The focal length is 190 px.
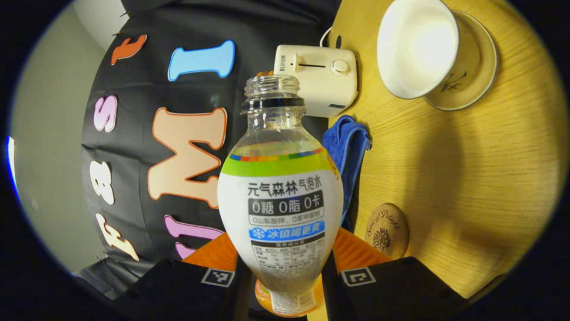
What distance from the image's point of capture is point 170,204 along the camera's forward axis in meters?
0.65

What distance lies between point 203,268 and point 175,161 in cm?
66.2

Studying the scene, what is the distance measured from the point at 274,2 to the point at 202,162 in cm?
78.3

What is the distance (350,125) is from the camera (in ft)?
1.10

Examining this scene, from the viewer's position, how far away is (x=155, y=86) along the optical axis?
23.38 inches

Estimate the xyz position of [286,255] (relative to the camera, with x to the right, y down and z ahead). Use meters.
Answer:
(0.000, 0.049, 0.076)

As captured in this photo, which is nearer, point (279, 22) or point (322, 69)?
point (322, 69)

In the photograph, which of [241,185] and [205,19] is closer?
[241,185]

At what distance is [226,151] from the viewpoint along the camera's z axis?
63.8 cm

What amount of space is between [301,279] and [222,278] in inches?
1.73

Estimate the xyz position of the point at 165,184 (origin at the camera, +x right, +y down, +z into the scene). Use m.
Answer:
(-0.464, 0.118, 0.629)

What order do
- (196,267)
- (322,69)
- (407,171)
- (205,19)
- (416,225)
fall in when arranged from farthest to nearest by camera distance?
(205,19) > (322,69) > (407,171) > (416,225) > (196,267)

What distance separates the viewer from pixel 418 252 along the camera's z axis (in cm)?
14.2

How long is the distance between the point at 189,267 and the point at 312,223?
6.7cm

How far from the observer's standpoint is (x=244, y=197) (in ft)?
0.24

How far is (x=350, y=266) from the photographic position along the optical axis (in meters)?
0.08

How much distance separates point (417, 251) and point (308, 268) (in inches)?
6.04

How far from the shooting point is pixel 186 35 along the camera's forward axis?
55.3 centimetres

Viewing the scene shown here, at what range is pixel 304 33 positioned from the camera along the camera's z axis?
56.5 cm

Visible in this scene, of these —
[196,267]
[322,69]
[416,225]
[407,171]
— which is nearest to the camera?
[196,267]

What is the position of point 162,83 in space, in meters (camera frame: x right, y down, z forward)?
(-0.507, -0.342, 0.594)

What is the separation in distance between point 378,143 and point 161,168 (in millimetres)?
719
